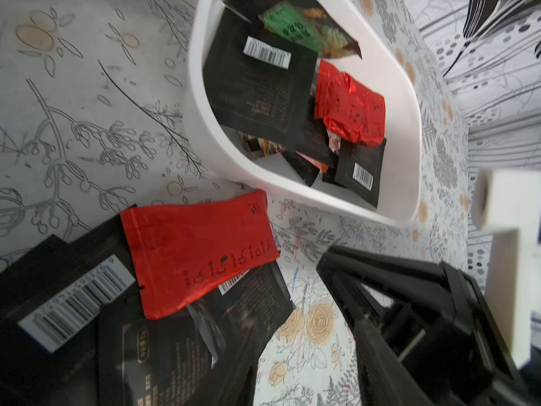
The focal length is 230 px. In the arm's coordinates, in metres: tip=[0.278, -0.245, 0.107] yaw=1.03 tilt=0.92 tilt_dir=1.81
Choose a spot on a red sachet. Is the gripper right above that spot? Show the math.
Red sachet: pixel (196, 244)
Where the gripper would land: (223, 297)
Offset right in the image ~ -0.024 m
Offset up in the image ~ 0.034 m
Image right, in the arm's axes = (cos(yaw), sin(yaw)) = (cos(1.03), sin(1.03)) = (0.515, 0.857)
Image up, in the arm's axes = (-sin(yaw), cos(yaw)) = (-0.857, 0.515)
Move = offset right * image right + offset up * image up = -0.024 * (0.515, 0.857) + 0.034 * (-0.857, 0.515) = (-0.041, -0.003) m
Target = tip + move = (0.278, -0.245) + (-0.041, -0.003) = (0.237, -0.248) m
Length of the move = sqrt((-0.041)**2 + (-0.003)**2) = 0.041 m
Lined up (within 0.02 m)? 0.041 >= 0.02, so no
